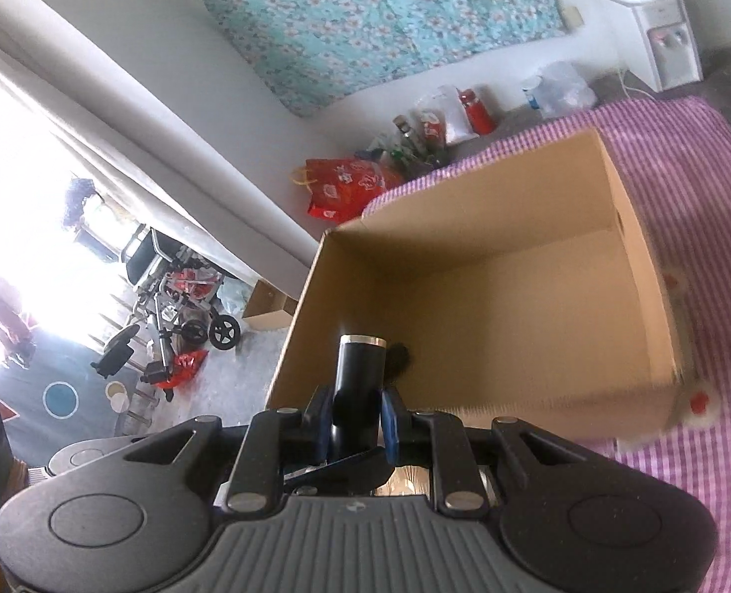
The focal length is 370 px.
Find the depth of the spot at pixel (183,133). The depth is 1008 millimeters.
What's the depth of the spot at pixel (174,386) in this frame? Depth: 1791 millimeters.
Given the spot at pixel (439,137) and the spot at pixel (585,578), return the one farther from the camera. the spot at pixel (439,137)
